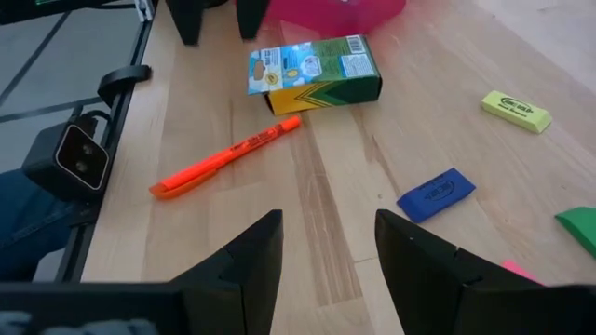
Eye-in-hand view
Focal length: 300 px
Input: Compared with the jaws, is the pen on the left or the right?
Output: left
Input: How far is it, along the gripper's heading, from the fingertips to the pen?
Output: around 5.5 inches
